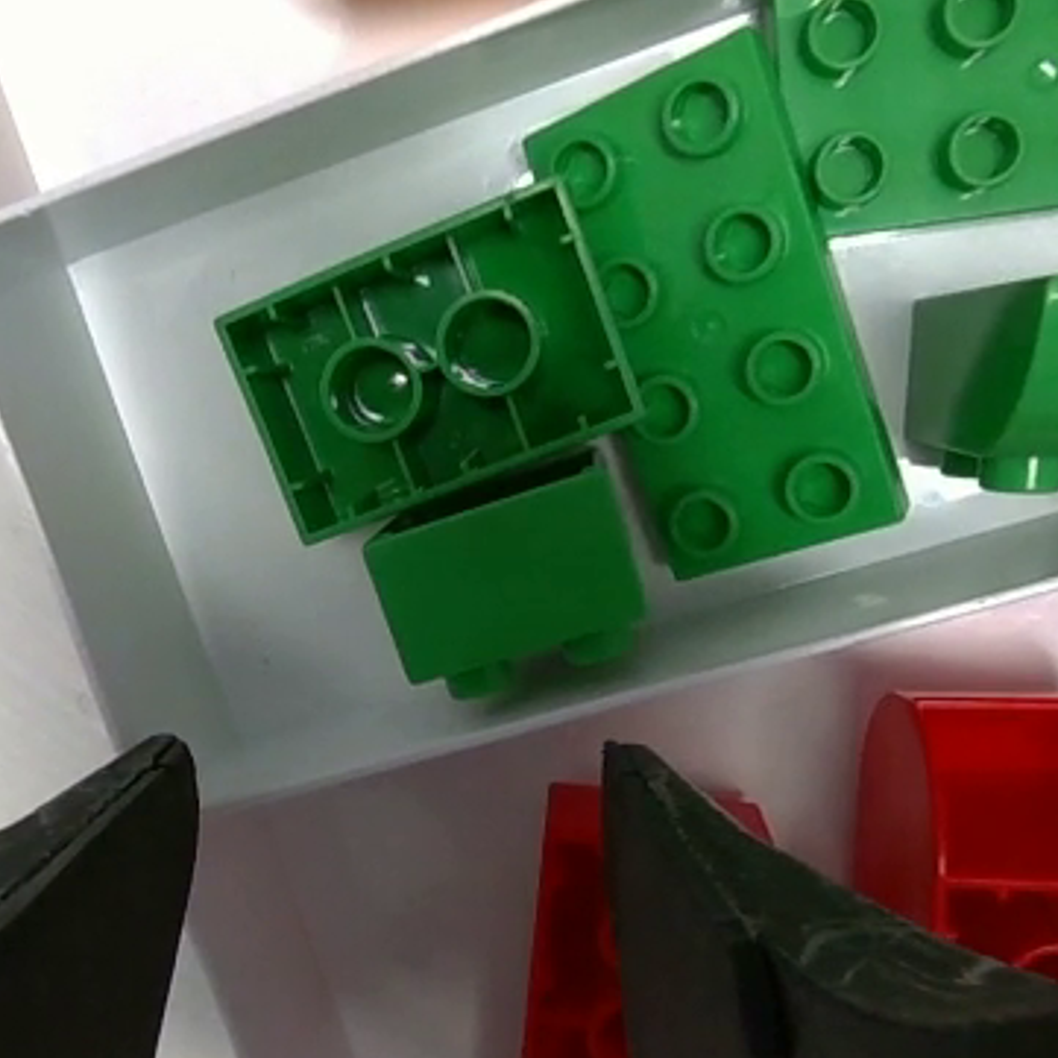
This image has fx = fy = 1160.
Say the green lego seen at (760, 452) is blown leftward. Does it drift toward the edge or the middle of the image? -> The middle
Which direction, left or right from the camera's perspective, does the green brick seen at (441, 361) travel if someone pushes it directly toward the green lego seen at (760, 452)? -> Right
